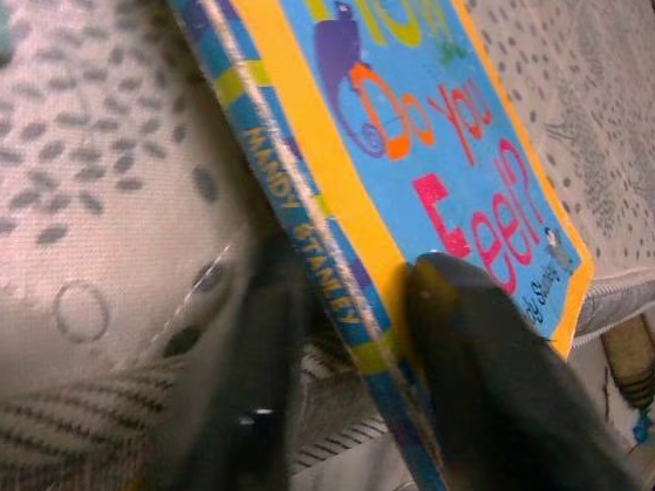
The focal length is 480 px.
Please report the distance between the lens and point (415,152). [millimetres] It's about 131 millimetres away.
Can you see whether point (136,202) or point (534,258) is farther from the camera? Point (534,258) is more distant.
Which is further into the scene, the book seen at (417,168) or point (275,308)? The book seen at (417,168) is deeper.
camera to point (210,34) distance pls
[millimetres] Close to 87 millimetres.
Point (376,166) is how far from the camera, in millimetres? Depth: 112 millimetres.
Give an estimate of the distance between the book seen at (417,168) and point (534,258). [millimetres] Straight line: 71 millimetres.
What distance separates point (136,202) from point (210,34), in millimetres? I'd say 34 millimetres.
